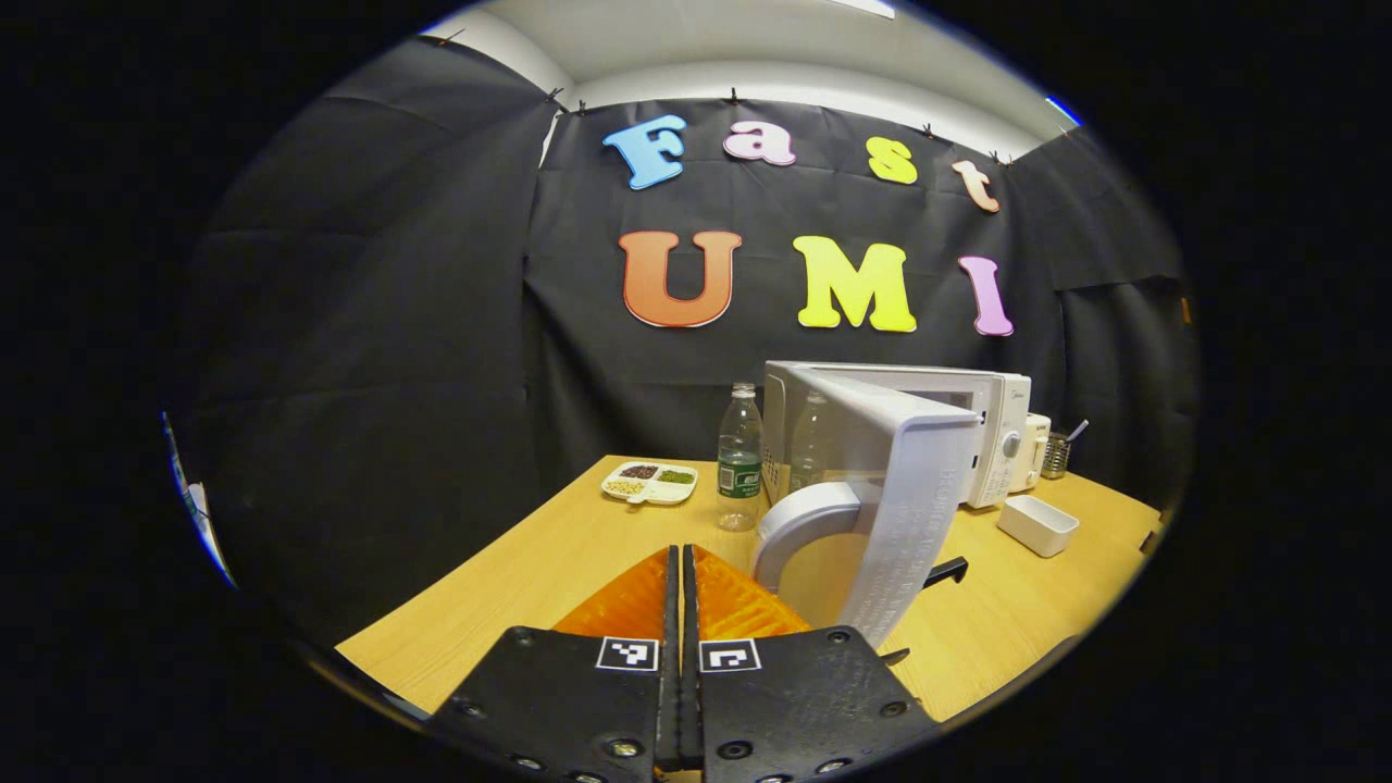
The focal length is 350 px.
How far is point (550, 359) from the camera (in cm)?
81.9
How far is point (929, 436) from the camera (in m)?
0.101
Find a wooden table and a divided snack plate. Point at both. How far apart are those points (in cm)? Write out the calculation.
Wooden table: at (543, 555), depth ≈ 34.4 cm
Divided snack plate: at (646, 474), depth ≈ 60.4 cm
Difference in the image plane ≈ 10.8 cm
Depth difference = 60.4 - 34.4 = 26.0 cm
Straight-line distance = √(difference in the image plane² + depth difference²) = √(10.8² + 26.0²) = 28.2 cm
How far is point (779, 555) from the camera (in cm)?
13.1
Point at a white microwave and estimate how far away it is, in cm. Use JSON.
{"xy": [984, 407], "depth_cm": 36.5}
